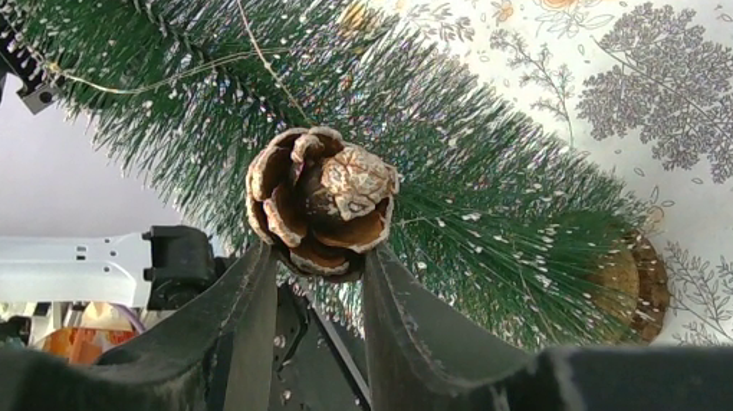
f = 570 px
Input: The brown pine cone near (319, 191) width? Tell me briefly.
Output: Somewhere near 0.033 metres.
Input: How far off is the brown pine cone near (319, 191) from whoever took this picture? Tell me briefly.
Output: Depth: 0.127 metres.
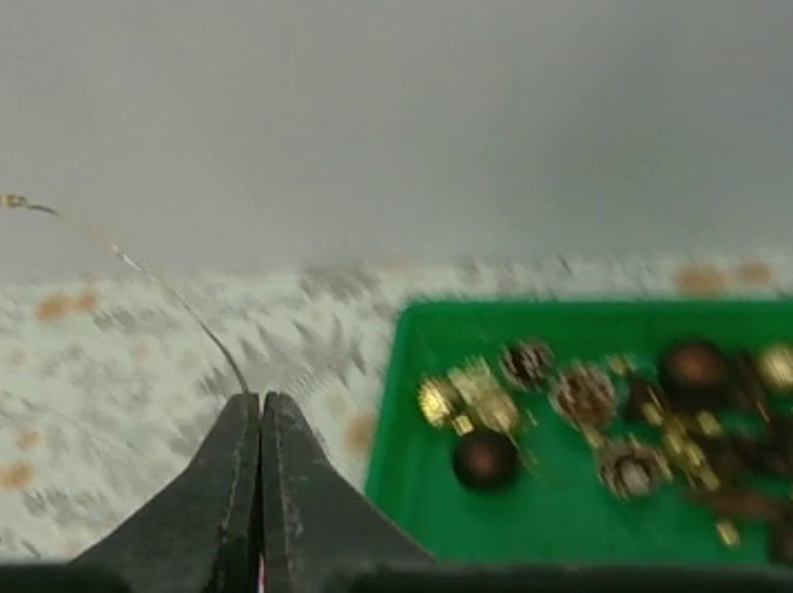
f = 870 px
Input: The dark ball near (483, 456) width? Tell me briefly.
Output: Somewhere near 0.046 metres.
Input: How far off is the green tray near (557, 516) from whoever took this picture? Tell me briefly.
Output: Depth: 0.605 metres.
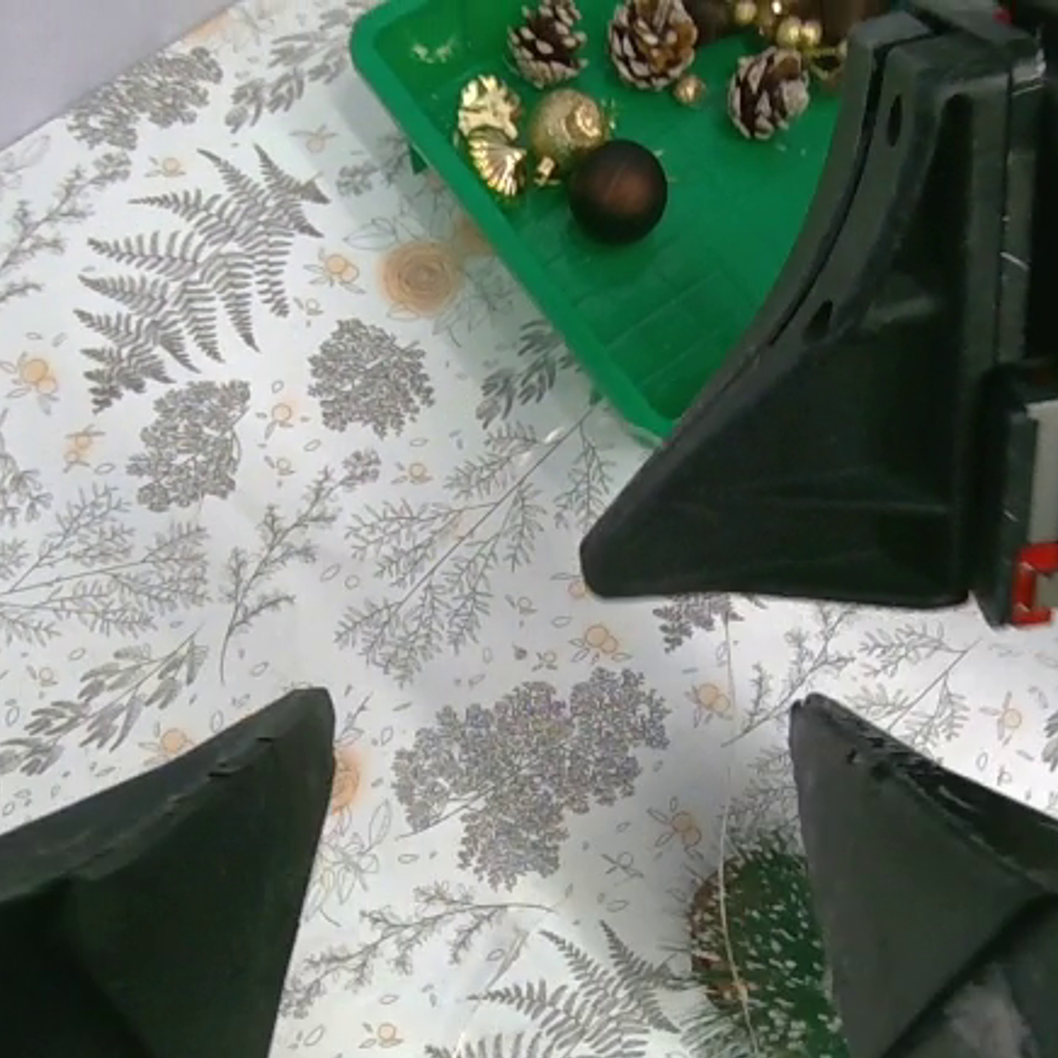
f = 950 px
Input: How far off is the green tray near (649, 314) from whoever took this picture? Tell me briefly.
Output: Depth: 0.477 metres.
